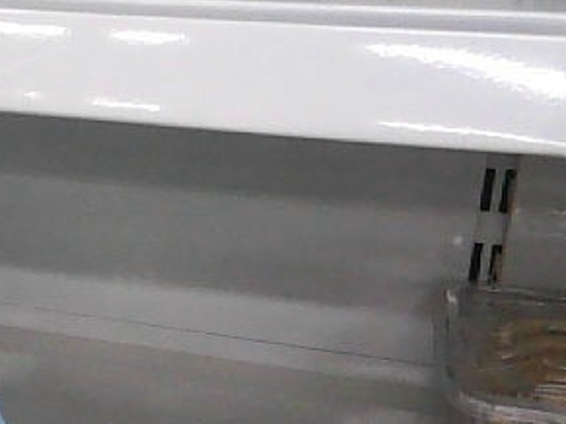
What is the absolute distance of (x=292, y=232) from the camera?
0.652 m

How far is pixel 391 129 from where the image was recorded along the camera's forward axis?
0.889 feet

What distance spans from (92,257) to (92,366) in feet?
0.261

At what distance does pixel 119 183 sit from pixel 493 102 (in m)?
0.432

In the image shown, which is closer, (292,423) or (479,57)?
(479,57)

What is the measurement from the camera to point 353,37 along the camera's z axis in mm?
271

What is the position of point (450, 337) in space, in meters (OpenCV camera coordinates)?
(0.095, 0.073, 0.564)

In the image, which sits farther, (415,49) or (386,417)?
(386,417)

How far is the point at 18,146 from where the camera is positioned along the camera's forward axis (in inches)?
26.22

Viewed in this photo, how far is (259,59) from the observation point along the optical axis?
0.278 metres

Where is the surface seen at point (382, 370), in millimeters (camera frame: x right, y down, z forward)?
(69, 111, 673)

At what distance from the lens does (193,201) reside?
656 millimetres

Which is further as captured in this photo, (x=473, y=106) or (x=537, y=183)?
(x=537, y=183)

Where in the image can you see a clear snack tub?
(530, 388)

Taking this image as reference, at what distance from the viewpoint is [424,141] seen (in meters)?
0.270

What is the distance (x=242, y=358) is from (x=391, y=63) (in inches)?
17.60

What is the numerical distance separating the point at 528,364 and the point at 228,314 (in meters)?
0.224

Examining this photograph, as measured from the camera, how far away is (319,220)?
64.6 centimetres
